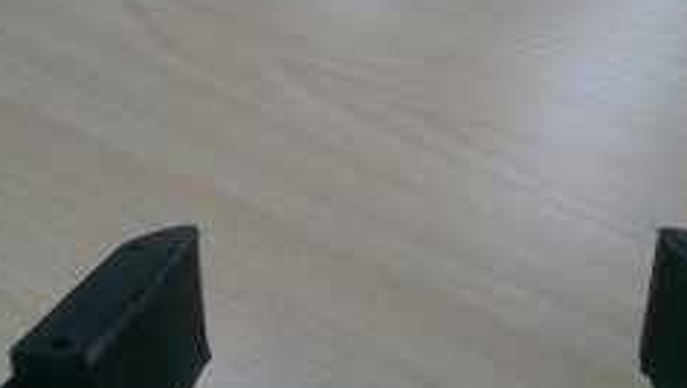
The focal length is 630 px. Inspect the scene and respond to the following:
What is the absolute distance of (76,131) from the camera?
0.20m

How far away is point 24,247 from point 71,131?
0.163 ft

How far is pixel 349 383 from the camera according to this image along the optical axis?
0.13 meters

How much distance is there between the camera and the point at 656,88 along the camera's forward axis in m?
0.21

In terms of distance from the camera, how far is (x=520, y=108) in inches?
8.09

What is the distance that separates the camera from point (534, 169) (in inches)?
7.23

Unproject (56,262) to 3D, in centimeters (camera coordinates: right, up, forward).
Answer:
(-7.3, -1.7, 16.2)

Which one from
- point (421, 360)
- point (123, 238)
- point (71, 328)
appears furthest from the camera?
point (123, 238)

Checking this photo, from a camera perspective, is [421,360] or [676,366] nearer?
[676,366]

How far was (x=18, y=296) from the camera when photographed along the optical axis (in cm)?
15.4

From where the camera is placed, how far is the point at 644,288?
150 millimetres

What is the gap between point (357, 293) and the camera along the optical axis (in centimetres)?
15.1

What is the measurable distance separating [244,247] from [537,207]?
0.263 ft

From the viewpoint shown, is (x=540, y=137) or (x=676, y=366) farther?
(x=540, y=137)

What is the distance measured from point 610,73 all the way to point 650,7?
0.06 m

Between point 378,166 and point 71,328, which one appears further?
point 378,166

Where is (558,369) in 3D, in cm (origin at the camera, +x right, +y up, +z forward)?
(4.7, -3.8, 13.5)

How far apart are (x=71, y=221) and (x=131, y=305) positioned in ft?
0.36

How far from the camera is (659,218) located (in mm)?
167

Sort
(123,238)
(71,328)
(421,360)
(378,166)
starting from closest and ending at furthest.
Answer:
(71,328) < (421,360) < (123,238) < (378,166)

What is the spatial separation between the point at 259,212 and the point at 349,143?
0.128 ft

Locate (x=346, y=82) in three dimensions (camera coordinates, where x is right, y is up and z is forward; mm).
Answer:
(1, 38, 219)

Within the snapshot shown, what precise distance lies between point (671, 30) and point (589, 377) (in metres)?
0.17
